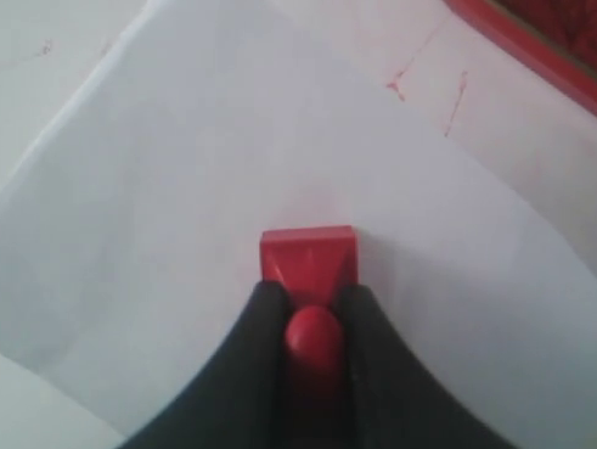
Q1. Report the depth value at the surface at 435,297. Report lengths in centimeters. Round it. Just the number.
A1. 17

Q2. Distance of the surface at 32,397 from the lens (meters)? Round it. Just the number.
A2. 0.18

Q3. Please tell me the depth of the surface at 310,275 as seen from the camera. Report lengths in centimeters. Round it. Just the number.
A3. 12

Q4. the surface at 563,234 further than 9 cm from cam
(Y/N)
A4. Y

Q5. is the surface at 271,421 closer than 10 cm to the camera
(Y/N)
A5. Y

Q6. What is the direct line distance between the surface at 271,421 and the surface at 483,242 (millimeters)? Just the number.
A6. 112

